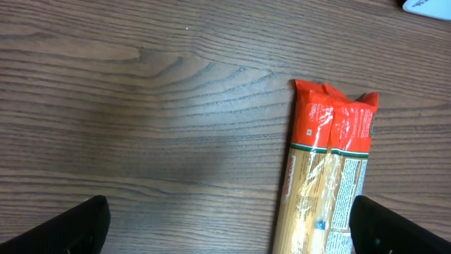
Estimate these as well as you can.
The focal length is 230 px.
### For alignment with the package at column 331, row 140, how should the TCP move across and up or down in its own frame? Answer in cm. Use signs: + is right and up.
(10.3, -3.6)

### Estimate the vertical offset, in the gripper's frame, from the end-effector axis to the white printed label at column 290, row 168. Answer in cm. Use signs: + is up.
-6.8

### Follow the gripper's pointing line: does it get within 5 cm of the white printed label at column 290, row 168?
no

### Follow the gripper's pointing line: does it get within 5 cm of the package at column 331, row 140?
no

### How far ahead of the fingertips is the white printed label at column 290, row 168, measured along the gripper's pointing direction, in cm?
12.0

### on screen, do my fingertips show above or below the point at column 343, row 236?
above

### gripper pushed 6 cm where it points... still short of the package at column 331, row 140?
yes

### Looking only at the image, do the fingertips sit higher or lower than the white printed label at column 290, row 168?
lower

